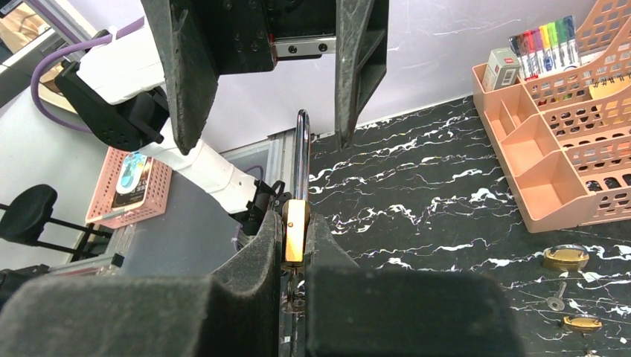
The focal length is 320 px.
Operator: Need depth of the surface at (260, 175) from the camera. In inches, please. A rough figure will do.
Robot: About 33 in.
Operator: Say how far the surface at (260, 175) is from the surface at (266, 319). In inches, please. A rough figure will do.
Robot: About 31 in.
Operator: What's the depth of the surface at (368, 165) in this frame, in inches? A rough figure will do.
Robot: About 28 in.
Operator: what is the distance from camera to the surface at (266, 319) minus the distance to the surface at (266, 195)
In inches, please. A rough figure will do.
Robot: About -22 in.
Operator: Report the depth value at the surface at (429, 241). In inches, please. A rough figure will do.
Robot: About 22 in.
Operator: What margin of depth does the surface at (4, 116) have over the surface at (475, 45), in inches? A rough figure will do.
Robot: About 51 in.
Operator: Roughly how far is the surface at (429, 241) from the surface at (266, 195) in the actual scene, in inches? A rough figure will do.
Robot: About 12 in.
